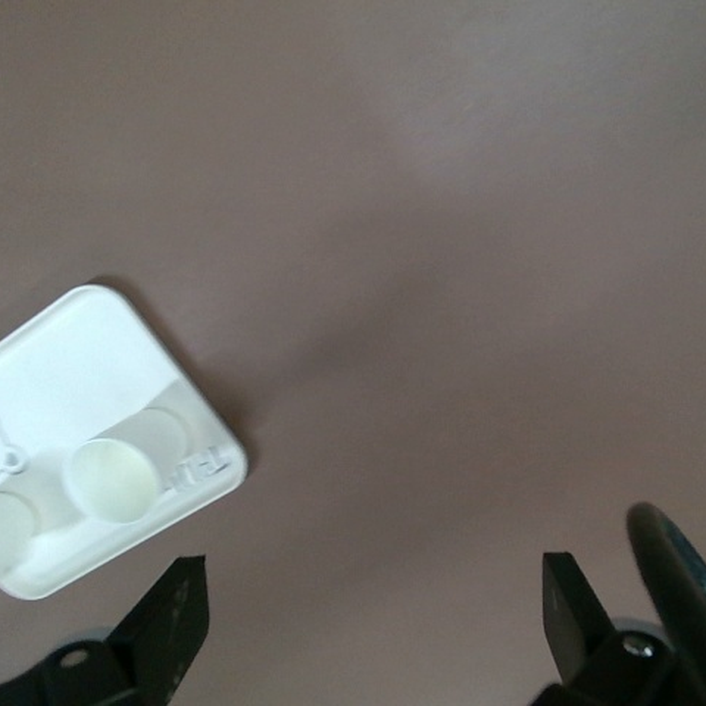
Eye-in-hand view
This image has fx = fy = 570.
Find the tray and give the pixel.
x=86, y=362
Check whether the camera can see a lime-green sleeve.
Nope.
